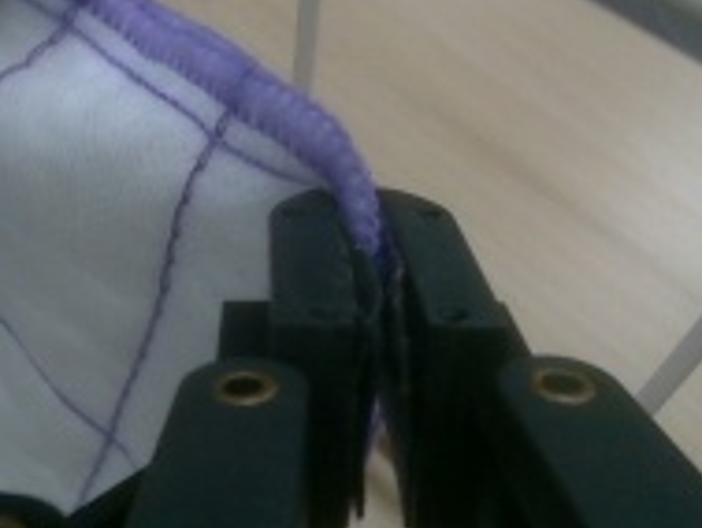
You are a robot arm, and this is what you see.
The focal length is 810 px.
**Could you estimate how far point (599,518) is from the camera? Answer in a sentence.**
Point (599,518) sits about 56mm away.

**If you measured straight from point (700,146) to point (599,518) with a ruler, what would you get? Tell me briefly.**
approx 433mm

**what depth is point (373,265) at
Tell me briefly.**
Approximately 93mm.

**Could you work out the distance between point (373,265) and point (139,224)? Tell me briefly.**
approx 46mm

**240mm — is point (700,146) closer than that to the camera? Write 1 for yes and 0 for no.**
0

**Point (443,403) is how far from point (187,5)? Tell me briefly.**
Approximately 424mm.

